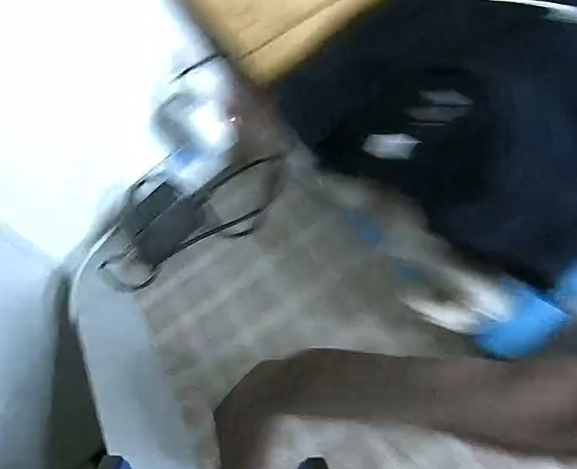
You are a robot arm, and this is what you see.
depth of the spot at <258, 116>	0.440m
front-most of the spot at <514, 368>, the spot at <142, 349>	the spot at <514, 368>
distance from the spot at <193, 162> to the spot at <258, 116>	0.075m
